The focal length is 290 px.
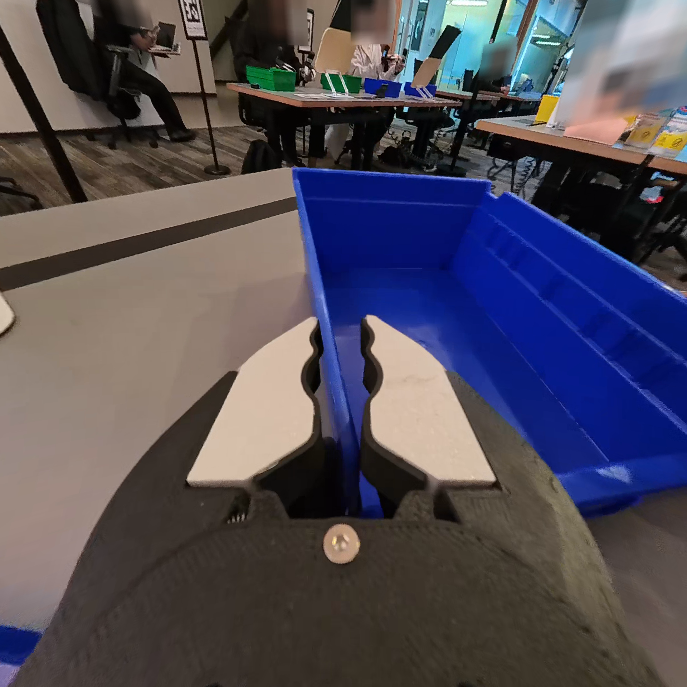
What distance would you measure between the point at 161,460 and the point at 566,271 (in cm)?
27.7

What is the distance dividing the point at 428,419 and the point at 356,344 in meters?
0.177

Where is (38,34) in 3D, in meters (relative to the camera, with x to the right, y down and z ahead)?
(-2.766, -2.805, 2.613)

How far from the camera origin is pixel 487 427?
2.93 inches

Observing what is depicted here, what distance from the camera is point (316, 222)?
288 mm

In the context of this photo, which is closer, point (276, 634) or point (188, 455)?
point (276, 634)

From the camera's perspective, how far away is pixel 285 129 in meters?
2.347

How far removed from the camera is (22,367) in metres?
0.208

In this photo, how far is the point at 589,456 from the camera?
196mm

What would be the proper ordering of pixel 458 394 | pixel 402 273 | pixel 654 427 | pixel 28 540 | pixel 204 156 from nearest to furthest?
pixel 458 394, pixel 28 540, pixel 654 427, pixel 402 273, pixel 204 156

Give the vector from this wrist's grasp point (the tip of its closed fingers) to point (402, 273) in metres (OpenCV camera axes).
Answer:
(0.070, -0.072, 0.197)

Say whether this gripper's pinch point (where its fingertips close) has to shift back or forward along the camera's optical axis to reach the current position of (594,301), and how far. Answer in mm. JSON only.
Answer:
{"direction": "forward", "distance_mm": 61}

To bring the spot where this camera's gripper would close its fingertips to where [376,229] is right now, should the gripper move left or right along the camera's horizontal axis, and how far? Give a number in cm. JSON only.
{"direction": "right", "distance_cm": 3.6}

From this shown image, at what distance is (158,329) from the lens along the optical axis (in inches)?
9.76

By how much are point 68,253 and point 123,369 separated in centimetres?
20.6

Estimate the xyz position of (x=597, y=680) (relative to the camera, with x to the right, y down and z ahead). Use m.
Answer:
(0.032, 0.043, 0.036)

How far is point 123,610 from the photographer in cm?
4.2

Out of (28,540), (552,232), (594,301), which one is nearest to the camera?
(28,540)

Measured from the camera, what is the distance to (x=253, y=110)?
8.000 feet

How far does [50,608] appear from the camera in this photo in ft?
0.408

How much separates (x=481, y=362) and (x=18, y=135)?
190.18 inches

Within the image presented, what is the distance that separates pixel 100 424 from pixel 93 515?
0.057 metres

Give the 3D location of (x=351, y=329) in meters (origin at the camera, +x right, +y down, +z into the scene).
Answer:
(0.007, -0.013, 0.265)

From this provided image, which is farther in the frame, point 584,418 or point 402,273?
point 402,273

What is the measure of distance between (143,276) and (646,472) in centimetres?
40.1

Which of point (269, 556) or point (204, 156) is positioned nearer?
point (269, 556)

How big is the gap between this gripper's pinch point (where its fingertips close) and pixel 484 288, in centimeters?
22.3
